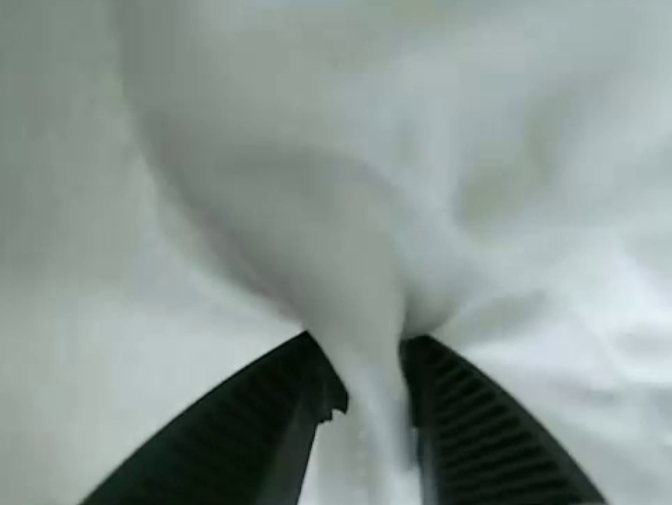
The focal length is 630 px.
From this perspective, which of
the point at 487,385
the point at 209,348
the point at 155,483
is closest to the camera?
the point at 155,483

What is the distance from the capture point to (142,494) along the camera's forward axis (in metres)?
0.09

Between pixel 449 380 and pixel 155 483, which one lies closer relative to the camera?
pixel 155 483

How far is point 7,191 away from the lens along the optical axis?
0.412ft

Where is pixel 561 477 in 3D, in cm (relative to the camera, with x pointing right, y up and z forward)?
(3.1, -3.2, 8.6)

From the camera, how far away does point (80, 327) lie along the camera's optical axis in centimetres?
13.9

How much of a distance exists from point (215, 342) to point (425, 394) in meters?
0.05

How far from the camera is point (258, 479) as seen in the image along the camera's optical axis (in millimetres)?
89

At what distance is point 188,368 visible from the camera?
5.56 inches

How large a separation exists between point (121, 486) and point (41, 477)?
0.08 metres

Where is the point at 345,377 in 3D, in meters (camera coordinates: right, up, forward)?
(0.002, -0.025, 0.127)

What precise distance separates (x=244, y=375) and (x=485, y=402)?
0.04 meters

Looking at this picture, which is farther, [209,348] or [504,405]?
[209,348]

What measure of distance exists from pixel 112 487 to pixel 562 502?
2.39 inches

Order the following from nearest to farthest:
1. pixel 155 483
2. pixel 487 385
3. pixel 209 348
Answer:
1. pixel 155 483
2. pixel 487 385
3. pixel 209 348

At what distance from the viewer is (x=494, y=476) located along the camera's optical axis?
0.09 meters

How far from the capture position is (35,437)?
0.15 metres

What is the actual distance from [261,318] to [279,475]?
0.154 ft

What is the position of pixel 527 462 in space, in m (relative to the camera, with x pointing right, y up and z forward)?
(0.028, -0.031, 0.090)

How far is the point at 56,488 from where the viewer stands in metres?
0.15

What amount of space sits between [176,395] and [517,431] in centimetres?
7.9

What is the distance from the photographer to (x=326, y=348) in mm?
129
